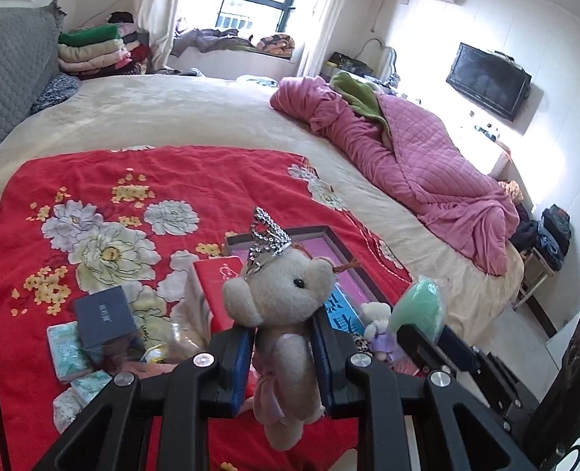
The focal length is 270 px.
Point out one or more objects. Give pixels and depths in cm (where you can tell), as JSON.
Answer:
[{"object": "green sponge", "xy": [418, 306], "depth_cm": 16.7}, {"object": "red box", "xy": [217, 285]}, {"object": "red floral blanket", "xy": [113, 198], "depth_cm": 46.6}, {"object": "dark blue box", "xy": [107, 321], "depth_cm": 24.1}, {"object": "cream teddy bear", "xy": [286, 298], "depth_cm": 10.1}]

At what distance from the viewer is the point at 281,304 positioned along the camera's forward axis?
0.10 metres

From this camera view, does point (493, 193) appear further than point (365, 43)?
No

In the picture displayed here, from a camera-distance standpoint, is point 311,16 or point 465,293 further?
point 311,16

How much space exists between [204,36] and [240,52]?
0.45 metres

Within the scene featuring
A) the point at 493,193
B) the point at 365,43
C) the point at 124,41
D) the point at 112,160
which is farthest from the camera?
the point at 365,43

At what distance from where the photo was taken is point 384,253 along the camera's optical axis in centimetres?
58.0

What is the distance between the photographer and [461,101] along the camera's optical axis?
1880 millimetres

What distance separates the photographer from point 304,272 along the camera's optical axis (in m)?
0.11

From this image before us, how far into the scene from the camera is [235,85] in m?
1.50

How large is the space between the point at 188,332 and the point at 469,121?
2.62m

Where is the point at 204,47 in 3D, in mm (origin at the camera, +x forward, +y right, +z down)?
(2151, -876, -1962)

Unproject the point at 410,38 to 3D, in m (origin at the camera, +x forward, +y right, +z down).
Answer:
(2.191, 1.386, -2.254)

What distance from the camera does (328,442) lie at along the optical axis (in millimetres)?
263

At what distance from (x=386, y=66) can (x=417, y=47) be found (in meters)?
0.59

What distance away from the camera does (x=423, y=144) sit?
0.94 meters

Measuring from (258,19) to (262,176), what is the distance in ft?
11.28

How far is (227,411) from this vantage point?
0.212 feet
